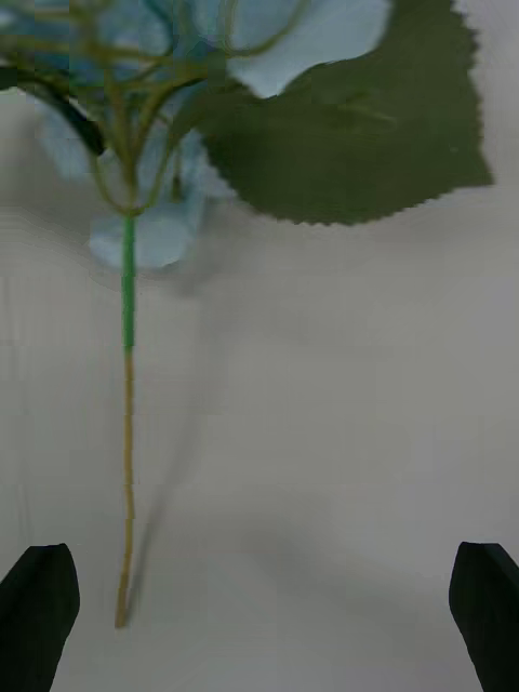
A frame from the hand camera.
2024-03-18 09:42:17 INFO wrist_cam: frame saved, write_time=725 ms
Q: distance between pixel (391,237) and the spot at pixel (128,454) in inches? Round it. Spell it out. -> Six inches
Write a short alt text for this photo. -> A pale blue artificial flower with a green leaf lies on a plain light surface, seen from a gripper's camera.
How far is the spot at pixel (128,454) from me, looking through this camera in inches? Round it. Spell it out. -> Eight inches
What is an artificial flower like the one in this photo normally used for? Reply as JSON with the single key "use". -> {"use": "decoration"}
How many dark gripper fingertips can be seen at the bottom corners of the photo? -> There are two dark gripper fingertips.
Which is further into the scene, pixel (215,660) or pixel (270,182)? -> Pixel (215,660)
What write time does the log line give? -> The log line gives a write time of 725 ms.
